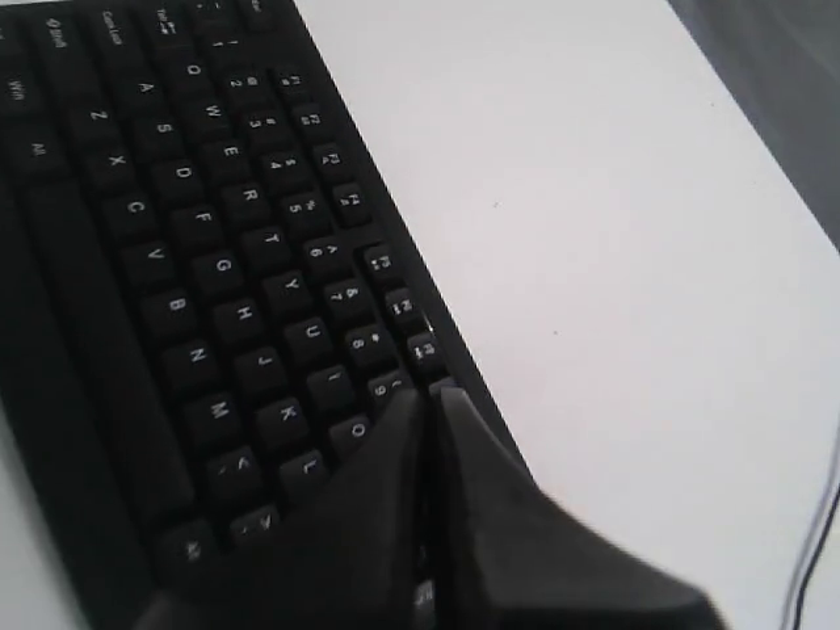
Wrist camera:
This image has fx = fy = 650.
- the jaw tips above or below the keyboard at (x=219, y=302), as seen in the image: Below.
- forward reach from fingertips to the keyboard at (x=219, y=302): 4.1 in.
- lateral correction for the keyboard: 2.7 in to the left.
